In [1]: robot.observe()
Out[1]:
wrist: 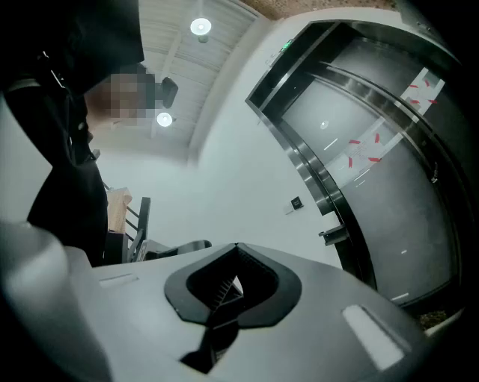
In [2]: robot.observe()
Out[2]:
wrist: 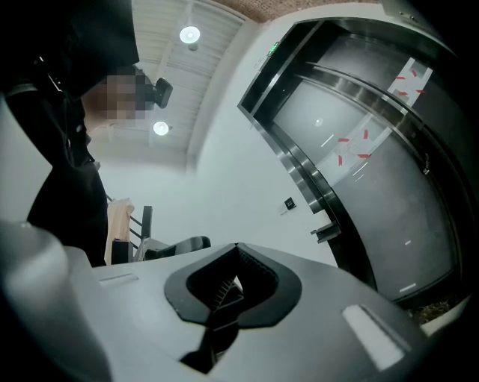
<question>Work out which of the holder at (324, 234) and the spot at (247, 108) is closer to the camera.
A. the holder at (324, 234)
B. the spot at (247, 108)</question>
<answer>A.</answer>
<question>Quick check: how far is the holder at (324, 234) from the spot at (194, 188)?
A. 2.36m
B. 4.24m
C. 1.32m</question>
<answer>B.</answer>
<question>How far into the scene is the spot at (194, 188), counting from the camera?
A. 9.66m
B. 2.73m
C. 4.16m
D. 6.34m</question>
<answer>C.</answer>
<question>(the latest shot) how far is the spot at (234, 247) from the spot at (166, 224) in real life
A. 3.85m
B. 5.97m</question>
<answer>A.</answer>
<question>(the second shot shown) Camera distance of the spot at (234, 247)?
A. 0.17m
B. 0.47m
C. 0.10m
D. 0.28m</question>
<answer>C.</answer>
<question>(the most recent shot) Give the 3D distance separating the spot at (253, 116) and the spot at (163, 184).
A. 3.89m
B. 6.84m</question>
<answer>A.</answer>
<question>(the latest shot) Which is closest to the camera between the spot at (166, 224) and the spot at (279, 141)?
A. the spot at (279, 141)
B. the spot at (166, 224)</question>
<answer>A.</answer>
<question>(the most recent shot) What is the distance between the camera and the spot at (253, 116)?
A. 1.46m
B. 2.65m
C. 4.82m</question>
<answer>A.</answer>
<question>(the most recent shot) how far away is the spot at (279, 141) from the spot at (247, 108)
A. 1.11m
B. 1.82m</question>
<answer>A.</answer>
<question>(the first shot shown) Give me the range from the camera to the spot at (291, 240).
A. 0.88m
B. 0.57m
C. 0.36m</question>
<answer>A.</answer>
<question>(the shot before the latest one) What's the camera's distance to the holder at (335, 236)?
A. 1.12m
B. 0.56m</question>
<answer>B.</answer>
